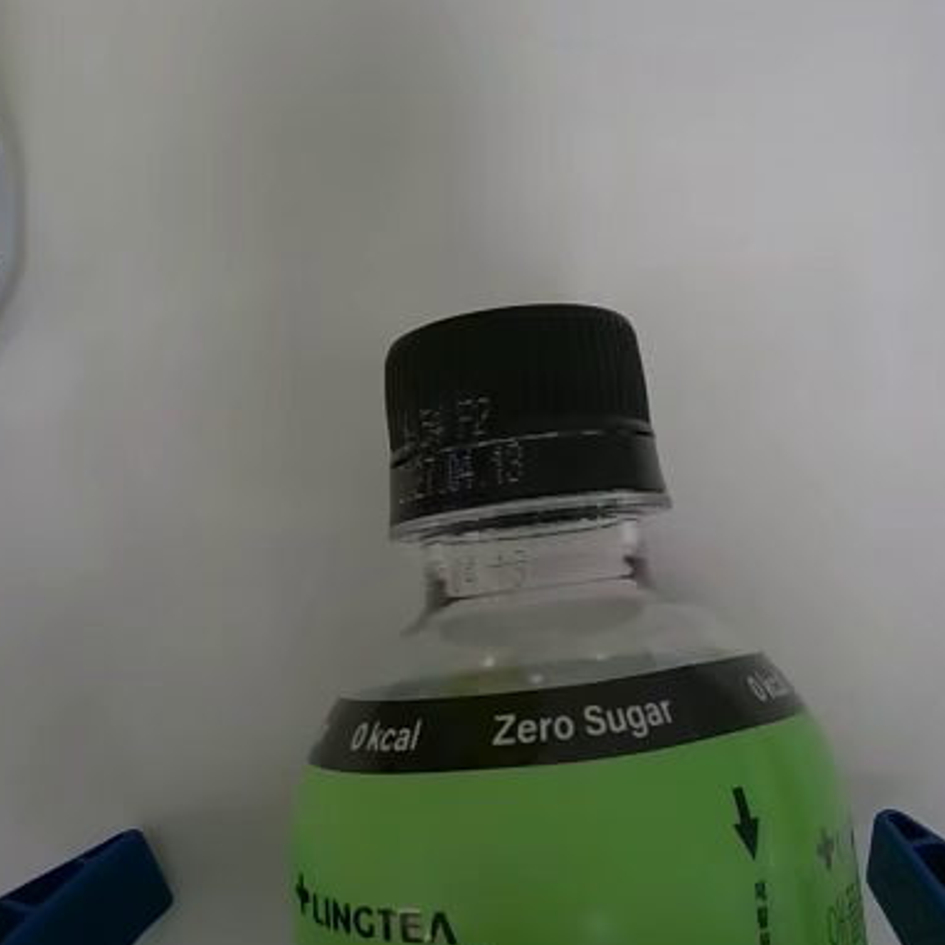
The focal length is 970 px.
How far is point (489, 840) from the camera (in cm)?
8.4
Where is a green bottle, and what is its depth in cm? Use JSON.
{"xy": [578, 938], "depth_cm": 8.2}
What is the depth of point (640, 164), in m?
0.149
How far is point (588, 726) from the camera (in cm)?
8.7
